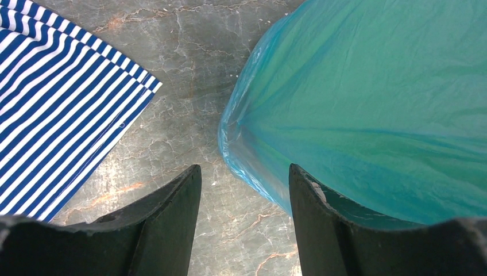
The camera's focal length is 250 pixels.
In the left-right direction, how far is the striped cloth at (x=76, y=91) from the fingers? In centimetres, please.
Best guess: 16.0 cm left.

How far must I push the gripper forward so the fingertips line up with the striped cloth? In centimetres, please.
10.4 cm along the approach axis.

